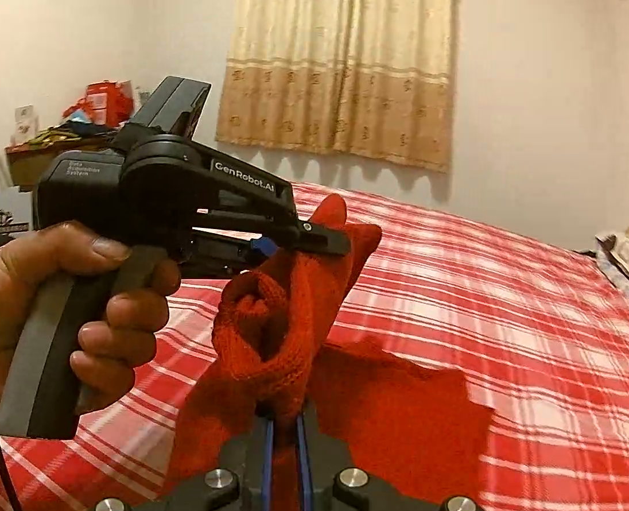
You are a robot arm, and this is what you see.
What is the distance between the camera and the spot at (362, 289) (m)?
0.506 m
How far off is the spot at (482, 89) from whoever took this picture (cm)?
177.3 cm
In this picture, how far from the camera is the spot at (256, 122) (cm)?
219.2 cm
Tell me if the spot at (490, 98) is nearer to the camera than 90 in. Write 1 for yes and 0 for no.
1
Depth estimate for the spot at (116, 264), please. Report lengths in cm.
13.1 cm
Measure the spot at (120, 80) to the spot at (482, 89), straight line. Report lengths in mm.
2526 mm
